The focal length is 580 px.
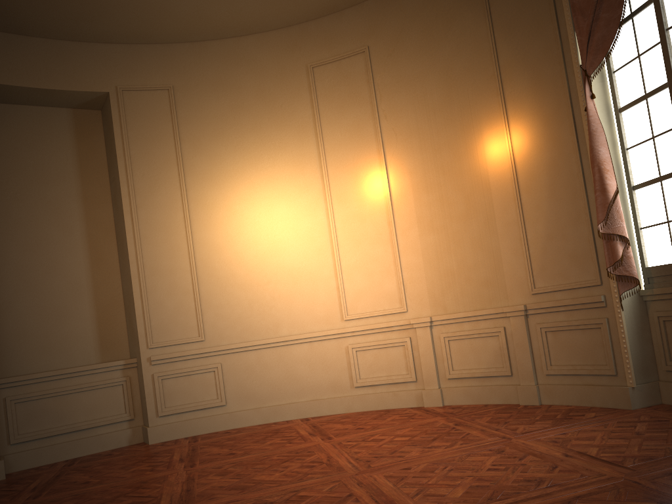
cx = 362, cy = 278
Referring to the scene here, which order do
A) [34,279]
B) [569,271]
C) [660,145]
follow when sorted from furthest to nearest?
[34,279], [569,271], [660,145]

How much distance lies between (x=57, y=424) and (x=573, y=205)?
17.3 ft

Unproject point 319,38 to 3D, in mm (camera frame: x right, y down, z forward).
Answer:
(-467, -2616, 6332)

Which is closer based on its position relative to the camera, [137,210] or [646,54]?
[646,54]

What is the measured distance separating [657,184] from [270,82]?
13.5 feet

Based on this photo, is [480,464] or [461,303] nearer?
[480,464]

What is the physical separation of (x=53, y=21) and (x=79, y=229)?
6.83 ft

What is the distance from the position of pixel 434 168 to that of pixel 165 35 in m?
3.25

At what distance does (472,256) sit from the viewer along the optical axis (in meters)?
5.55

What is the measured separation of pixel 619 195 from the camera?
15.0ft

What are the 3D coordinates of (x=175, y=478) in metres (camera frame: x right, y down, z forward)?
(-1.39, 1.48, 4.33)

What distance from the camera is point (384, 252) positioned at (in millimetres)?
6056

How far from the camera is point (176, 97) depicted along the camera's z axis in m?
6.38

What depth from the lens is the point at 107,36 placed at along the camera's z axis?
6.10 metres

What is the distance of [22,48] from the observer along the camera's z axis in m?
5.84

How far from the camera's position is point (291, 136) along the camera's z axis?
20.9 feet

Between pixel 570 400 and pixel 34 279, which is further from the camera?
pixel 34 279

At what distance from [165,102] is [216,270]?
6.33 ft

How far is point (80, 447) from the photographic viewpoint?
5.81 m

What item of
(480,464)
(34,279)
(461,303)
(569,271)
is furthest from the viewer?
(34,279)

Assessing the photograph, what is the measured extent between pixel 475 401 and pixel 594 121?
2.72m

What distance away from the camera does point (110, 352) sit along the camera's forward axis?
250 inches

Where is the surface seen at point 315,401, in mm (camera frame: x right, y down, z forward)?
(-506, 1309, 6191)
